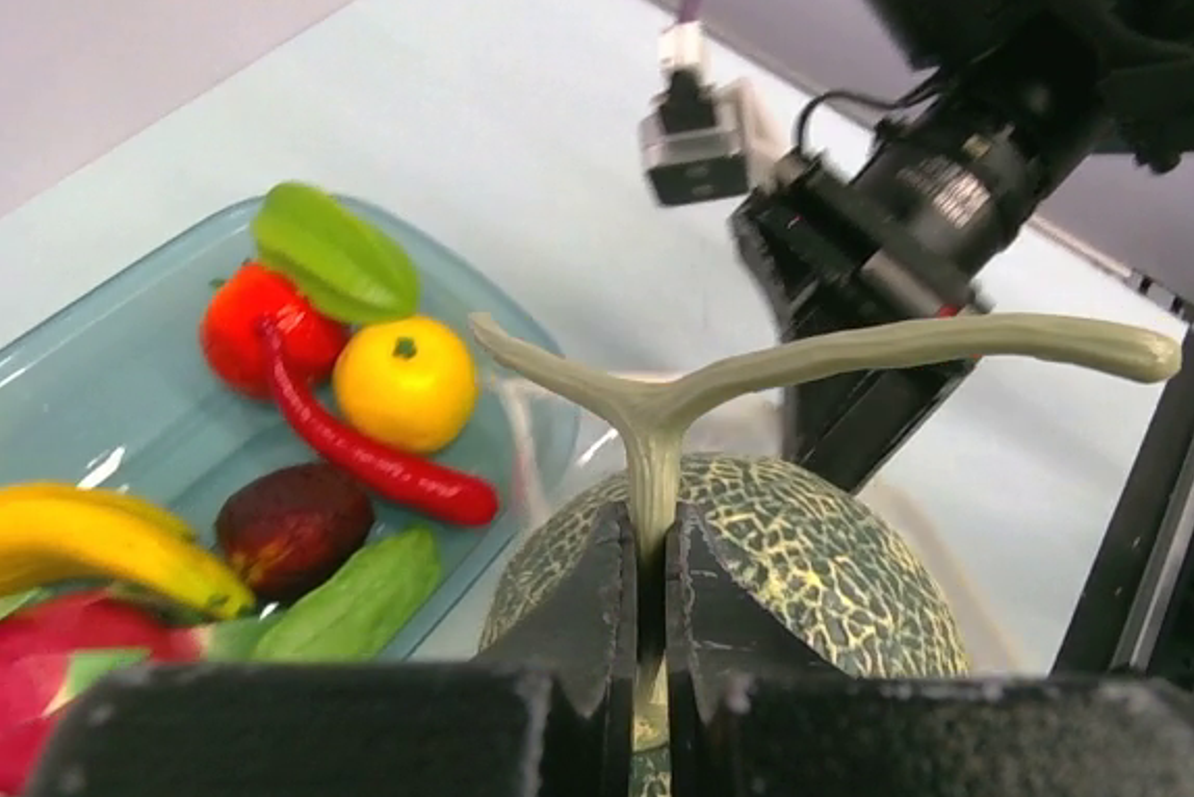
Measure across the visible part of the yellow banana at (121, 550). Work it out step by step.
Physical size ≈ 4.6 cm
Edge pixels: (117, 593), (128, 496)
Apparent size = √((128 - 117)² + (593 - 496)²) = 98 px
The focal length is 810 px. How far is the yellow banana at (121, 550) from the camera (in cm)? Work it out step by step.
Distance = focal length × physical size / apparent size = 810 × 4.6 / 98 = 38.0 cm
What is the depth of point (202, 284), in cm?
44.4
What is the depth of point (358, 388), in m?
0.43
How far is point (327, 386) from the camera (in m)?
0.46
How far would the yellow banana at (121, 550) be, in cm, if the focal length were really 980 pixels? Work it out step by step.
Distance = focal length × physical size / apparent size = 980 × 4.6 / 98 = 46.0 cm
